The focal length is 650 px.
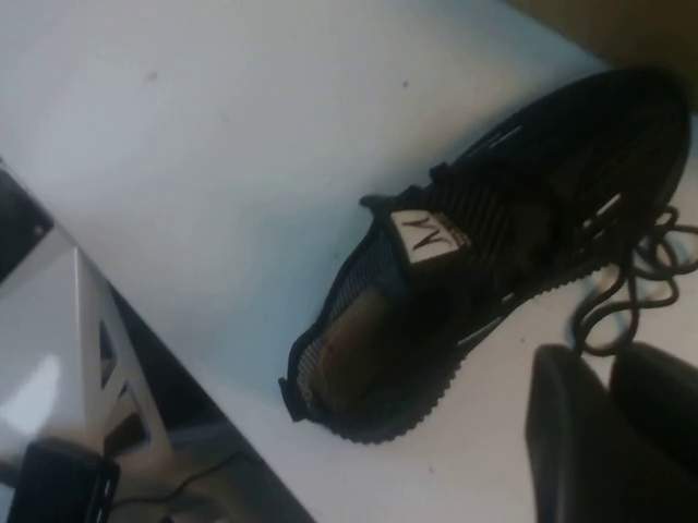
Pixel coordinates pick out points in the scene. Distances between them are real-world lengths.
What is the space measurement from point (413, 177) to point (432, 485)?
18.8 centimetres

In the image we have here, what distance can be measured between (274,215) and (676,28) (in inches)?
10.10

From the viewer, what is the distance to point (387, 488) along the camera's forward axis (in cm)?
38.3

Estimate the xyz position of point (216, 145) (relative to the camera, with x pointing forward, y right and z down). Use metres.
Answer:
(0.474, -0.089, -0.089)

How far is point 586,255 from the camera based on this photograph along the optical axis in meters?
0.341

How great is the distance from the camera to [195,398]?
44.9 centimetres

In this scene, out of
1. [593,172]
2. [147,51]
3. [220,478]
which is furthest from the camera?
[147,51]

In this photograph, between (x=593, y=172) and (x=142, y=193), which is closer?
(x=593, y=172)

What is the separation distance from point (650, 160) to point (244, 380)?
27.0 cm

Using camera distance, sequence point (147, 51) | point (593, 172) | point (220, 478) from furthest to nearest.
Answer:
point (147, 51), point (220, 478), point (593, 172)

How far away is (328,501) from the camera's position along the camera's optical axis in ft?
1.288

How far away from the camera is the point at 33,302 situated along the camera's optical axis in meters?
0.493

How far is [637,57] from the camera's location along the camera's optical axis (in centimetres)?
37.2

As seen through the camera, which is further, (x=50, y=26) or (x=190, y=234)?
(x=50, y=26)

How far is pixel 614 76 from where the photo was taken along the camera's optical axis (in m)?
0.360

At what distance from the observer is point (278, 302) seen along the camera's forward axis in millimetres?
431

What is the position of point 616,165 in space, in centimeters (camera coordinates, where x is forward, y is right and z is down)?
(33.4, 14.0, -5.3)

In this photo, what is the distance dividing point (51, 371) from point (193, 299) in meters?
0.120

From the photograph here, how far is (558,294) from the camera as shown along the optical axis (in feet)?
1.235

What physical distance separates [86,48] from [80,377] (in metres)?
0.264

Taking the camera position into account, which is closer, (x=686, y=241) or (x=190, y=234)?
(x=686, y=241)

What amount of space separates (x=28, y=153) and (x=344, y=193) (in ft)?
0.889

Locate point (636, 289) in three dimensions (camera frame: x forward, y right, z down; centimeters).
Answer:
(36.4, 16.3, 1.1)
